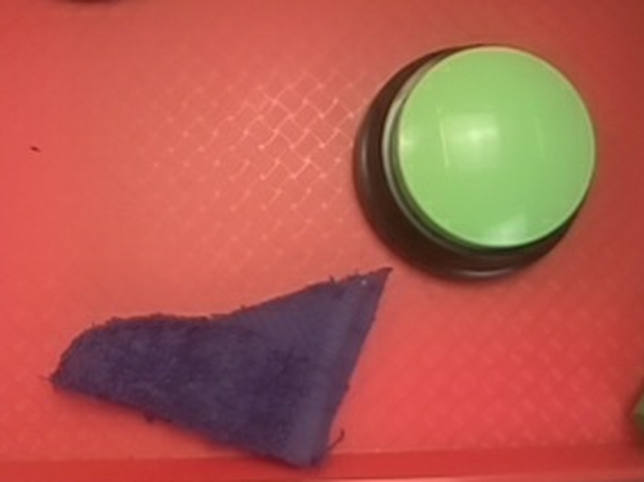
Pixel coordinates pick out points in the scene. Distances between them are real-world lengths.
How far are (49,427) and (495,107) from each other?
0.198m

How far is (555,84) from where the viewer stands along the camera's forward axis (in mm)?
285

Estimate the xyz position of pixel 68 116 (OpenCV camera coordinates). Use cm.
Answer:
(-9.7, -4.9, 29.1)

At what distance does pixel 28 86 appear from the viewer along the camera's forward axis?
11.43 inches

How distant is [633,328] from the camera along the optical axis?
0.315 metres

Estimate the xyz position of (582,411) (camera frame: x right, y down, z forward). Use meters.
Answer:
(0.104, 0.067, 0.306)

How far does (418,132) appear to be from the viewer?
0.276m

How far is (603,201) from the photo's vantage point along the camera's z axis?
0.321 metres

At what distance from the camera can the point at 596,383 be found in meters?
0.309

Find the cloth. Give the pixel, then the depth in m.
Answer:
(231, 365), 0.275 m

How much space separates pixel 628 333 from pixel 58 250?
227mm

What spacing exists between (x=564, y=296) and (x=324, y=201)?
10.2 centimetres

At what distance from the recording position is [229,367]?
27.5cm

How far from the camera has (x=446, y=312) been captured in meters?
0.302

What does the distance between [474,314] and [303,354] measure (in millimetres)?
71
